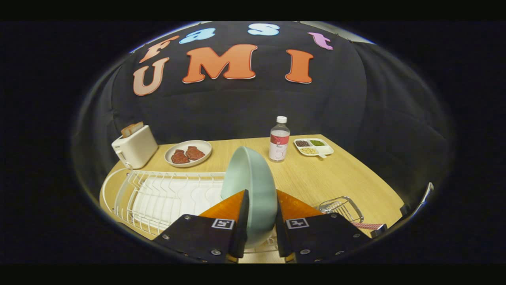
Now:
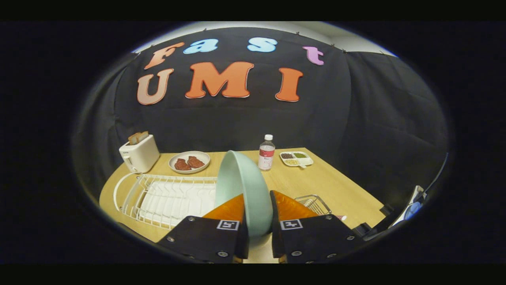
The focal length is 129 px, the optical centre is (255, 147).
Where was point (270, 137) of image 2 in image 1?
[283, 119]
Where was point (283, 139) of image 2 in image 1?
[297, 125]
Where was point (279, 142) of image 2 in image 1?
[292, 128]
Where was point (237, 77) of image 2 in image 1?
[240, 58]
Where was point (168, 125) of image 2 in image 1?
[167, 114]
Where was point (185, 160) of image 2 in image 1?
[184, 152]
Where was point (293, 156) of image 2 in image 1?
[310, 143]
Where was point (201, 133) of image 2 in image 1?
[202, 121]
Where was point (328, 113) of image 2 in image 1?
[344, 97]
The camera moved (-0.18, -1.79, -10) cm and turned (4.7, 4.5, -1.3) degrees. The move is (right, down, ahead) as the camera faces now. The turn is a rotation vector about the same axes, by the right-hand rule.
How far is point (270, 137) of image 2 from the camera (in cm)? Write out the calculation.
Match in image 1: (283, 119)
Lens distortion: too large to triangulate
Depth by eye ≈ 51.1 cm
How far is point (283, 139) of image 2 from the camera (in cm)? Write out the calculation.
Match in image 1: (297, 125)
Lens distortion: small
With the camera's turn undone = (297, 125) rotated by (-4.7, -4.5, 1.3) degrees = (286, 137)
Shift in x = 286 − 283 = 3 px, too small to triangulate
Depth by eye ≈ 80.9 cm
